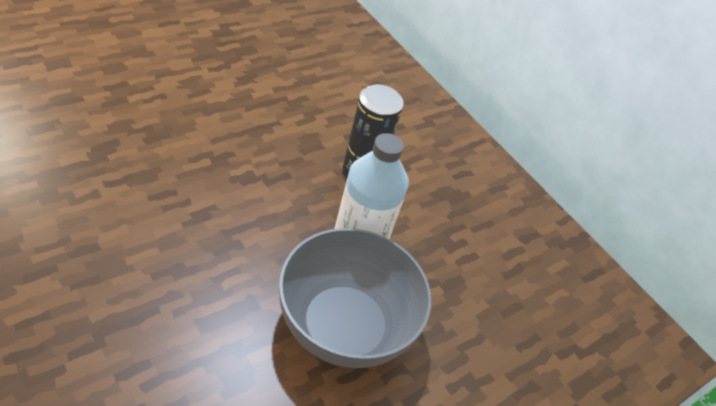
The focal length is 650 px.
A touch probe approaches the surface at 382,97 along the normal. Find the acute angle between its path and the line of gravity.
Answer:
0°
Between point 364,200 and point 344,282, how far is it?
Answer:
11 centimeters
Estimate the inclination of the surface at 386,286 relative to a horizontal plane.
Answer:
50°
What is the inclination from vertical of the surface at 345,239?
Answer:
10°
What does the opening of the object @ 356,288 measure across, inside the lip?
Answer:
15 centimeters
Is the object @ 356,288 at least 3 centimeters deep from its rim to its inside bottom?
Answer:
yes
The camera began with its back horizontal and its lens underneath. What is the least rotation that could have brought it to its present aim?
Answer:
43°
